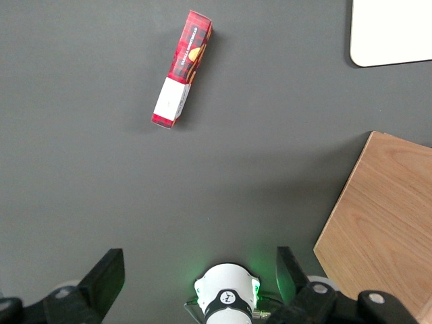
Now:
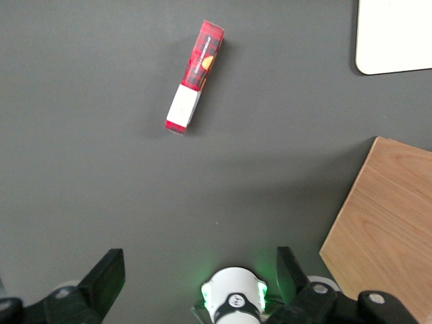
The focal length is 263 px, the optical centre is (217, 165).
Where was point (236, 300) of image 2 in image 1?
[227, 296]
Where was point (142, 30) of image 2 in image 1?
[130, 21]
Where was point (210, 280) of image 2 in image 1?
[203, 276]
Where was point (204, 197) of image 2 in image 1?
[196, 193]
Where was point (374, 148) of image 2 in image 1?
[369, 143]
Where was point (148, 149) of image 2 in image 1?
[138, 144]
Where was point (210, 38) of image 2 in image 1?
[196, 28]
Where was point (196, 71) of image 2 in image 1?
[182, 63]
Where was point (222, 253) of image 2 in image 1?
[214, 249]
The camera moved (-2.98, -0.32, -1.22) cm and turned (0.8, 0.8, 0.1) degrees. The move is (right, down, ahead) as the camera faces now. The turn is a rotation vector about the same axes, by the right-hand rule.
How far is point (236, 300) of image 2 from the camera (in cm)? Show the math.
Same point in image 1: (227, 296)
Lens distortion: small
Corrected for the turn = (227, 296) rotated by (-0.8, -0.8, -0.1) degrees = (224, 301)
Disparity in x = 224 − 236 = -12 px
Pixels from centre = 224 − 217 = 7 px
Depth = (focal length × move right − pixels from centre × move ahead) ÷ disparity = (263 × (-2.98) − 7 × (-1.22)) ÷ (-12) = (-783.74 − (-8.54)) ÷ (-12) = -775.2 ÷ (-12) = 64.6 cm
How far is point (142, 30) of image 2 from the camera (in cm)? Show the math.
Same point in image 1: (130, 21)
Lens distortion: small
Corrected for the turn = (130, 21) rotated by (-0.8, -0.8, -0.1) degrees = (126, 25)
Disparity in x = 126 − 142 = -16 px
Pixels from centre = 126 − 217 = -91 px
Depth = (focal length × move right − pixels from centre × move ahead) ÷ disparity = (263 × (-2.98) − (-91) × (-1.22)) ÷ (-16) = (-783.74 − 111.02) ÷ (-16) = -894.76 ÷ (-16) = 55.9 cm
